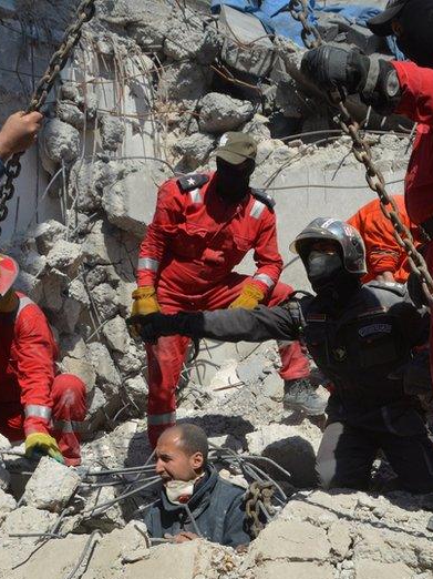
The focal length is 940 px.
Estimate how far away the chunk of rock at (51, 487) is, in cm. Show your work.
Edges: (63, 464), (37, 508)
Real span ~ 25.5 cm
Apparent span = sqrt((63 - 37)**2 + (508 - 464)**2) = 51 px
Distance from the camera = focal length * real span / apparent span = 940 * 25.5 / 51 = 470.0 cm
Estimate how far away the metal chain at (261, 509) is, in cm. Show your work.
Edges: (256, 481), (255, 537)
Real span ~ 26.7 cm
Apparent span = sqrt((256 - 255)**2 + (537 - 481)**2) = 56 px
Distance from the camera = focal length * real span / apparent span = 940 * 26.7 / 56 = 448.2 cm
